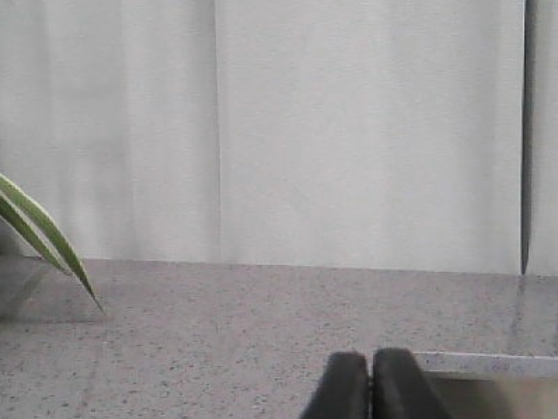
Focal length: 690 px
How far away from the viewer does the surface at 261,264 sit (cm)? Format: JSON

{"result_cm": 62.4}

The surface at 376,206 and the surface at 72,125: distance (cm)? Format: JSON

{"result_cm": 27.5}

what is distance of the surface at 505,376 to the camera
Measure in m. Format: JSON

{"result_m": 0.448}

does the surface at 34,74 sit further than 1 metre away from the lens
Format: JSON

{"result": false}

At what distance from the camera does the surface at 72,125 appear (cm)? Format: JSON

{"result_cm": 62.2}

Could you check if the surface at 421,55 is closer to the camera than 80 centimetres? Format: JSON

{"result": true}

